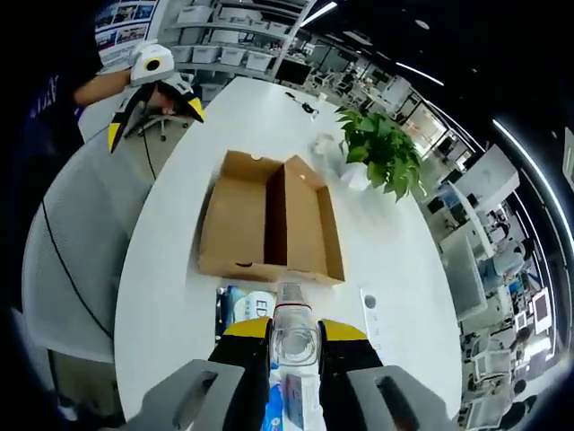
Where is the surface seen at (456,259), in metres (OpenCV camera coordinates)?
(0.867, 0.155, 0.750)

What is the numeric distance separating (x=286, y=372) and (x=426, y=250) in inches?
30.79

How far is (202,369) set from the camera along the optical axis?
51 mm

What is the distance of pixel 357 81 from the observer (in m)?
4.38

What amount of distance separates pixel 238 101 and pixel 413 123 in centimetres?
638.2

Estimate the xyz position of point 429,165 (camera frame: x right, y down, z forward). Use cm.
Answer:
(392.7, -194.8, 435.6)

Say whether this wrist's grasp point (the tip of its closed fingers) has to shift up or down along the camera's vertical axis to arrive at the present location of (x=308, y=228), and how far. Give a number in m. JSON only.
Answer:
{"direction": "up", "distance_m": 0.062}

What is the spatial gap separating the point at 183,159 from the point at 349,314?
24.63 inches

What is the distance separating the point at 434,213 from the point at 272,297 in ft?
13.79

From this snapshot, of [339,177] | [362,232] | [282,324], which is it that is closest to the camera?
[282,324]

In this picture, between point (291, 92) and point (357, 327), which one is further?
point (291, 92)

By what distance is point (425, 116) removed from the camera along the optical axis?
4202mm

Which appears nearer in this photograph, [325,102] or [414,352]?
[414,352]

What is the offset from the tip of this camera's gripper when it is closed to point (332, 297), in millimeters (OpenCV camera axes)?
(74, 102, 298)

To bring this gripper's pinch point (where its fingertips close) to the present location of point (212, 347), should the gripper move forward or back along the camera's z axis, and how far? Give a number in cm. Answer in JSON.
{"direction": "forward", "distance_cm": 14.4}

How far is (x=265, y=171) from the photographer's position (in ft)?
1.60

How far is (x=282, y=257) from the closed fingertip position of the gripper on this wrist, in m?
0.22

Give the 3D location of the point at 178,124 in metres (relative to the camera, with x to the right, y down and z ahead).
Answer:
(-1.353, -1.234, 1.612)

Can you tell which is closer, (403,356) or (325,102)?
(403,356)

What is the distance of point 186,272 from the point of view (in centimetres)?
32.4

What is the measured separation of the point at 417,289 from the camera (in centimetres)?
56.9

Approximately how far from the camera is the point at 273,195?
18.89 inches

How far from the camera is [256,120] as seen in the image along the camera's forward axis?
728 millimetres

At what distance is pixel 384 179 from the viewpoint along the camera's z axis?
579mm

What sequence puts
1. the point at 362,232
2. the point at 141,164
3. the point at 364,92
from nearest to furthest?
the point at 362,232
the point at 141,164
the point at 364,92

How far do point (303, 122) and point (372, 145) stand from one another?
1.733 ft

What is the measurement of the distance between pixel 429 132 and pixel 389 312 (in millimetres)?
6569
